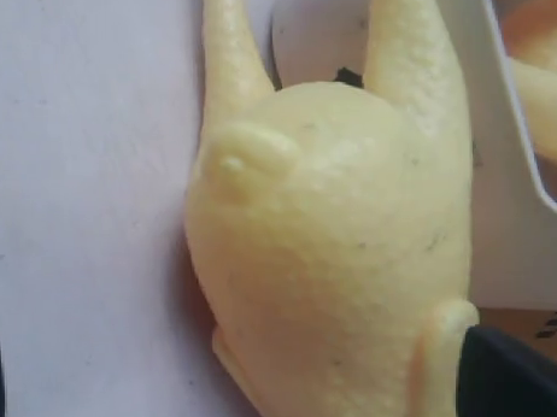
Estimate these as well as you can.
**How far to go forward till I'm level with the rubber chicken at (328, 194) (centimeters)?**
3.5 cm

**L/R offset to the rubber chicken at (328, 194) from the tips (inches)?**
1.0 in to the right

